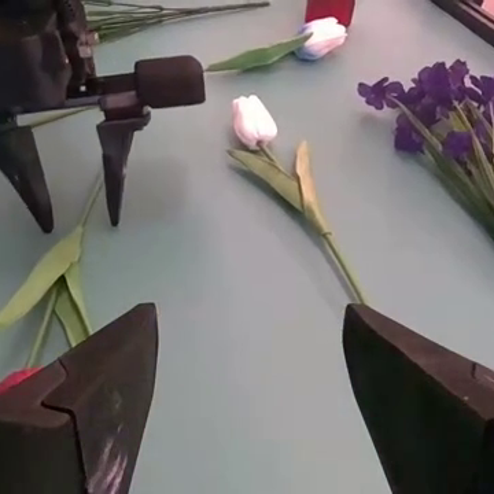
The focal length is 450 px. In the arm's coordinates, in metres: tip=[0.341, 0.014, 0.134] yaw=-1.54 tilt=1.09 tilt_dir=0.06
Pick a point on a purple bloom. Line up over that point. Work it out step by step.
Purple bloom: at (380, 89)
Spot straight below the gripper: (250, 478)
Gap right in the image ≈ 0.123 m
Gap up in the image ≈ 0.279 m
Image right, in the arm's axes = (cos(yaw), sin(yaw)) = (cos(-1.54), sin(-1.54)) = (0.031, -1.000)
Image up, in the arm's axes = (-sin(yaw), cos(yaw)) = (1.000, 0.031)
Move = gap right × image right + gap up × image up = 0.123 × (0.031, -1.000) + 0.279 × (1.000, 0.031) = (0.283, -0.114) m
Goal = tip + move = (0.341, 0.014) + (0.283, -0.114) = (0.624, -0.100) m
Length of the move = √(0.283² + (-0.114)²) = 0.305 m
Lined up already (within 0.02 m)? 0.305 ≥ 0.02, so no
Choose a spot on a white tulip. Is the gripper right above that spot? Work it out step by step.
White tulip: at (255, 129)
Spot straight below the gripper: (250, 478)
Gap right in the image ≈ 0.018 m
Gap up in the image ≈ 0.235 m
Image right, in the arm's axes = (cos(yaw), sin(yaw)) = (cos(-1.54), sin(-1.54)) = (0.031, -1.000)
Image up, in the arm's axes = (-sin(yaw), cos(yaw)) = (1.000, 0.031)
Move = gap right × image right + gap up × image up = 0.018 × (0.031, -1.000) + 0.235 × (1.000, 0.031) = (0.236, -0.011) m
Goal = tip + move = (0.341, 0.014) + (0.236, -0.011) = (0.577, 0.003) m
Length of the move = √(0.236² + (-0.011)²) = 0.236 m
Lined up (within 0.02 m)? 0.236 ≥ 0.02, so no
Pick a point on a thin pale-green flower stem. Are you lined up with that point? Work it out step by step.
Thin pale-green flower stem: at (36, 350)
Spot straight below the gripper: (250, 478)
Gap right in the image ≈ -0.118 m
Gap up in the image ≈ 0.068 m
Image right, in the arm's axes = (cos(yaw), sin(yaw)) = (cos(-1.54), sin(-1.54)) = (0.031, -1.000)
Image up, in the arm's axes = (-sin(yaw), cos(yaw)) = (1.000, 0.031)
Move = gap right × image right + gap up × image up = -0.118 × (0.031, -1.000) + 0.068 × (1.000, 0.031) = (0.064, 0.120) m
Goal = tip + move = (0.341, 0.014) + (0.064, 0.120) = (0.405, 0.134) m
Length of the move = √(0.064² + 0.120²) = 0.136 m
Lined up (within 0.02 m)? 0.136 ≥ 0.02, so no
